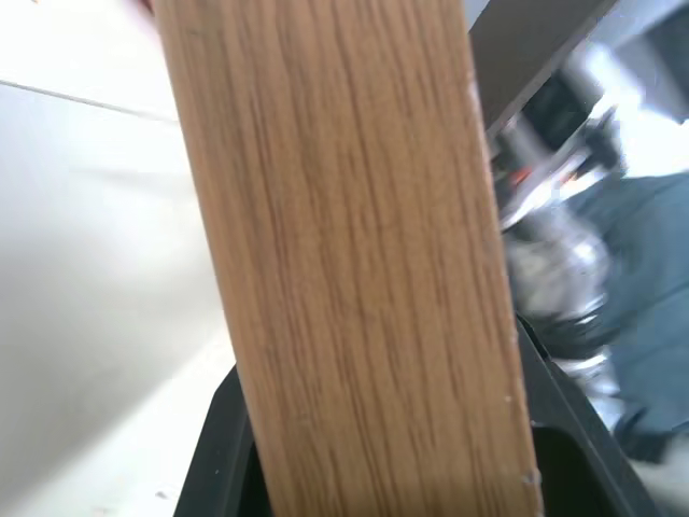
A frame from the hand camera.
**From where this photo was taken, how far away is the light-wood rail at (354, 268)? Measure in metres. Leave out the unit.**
0.055

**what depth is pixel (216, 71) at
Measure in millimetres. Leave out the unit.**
55

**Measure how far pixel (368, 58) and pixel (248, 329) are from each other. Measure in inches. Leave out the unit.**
1.5

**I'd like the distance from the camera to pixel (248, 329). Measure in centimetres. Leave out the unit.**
5.6

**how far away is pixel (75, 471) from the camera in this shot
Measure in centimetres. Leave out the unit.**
19.6

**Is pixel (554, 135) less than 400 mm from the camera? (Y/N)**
Y

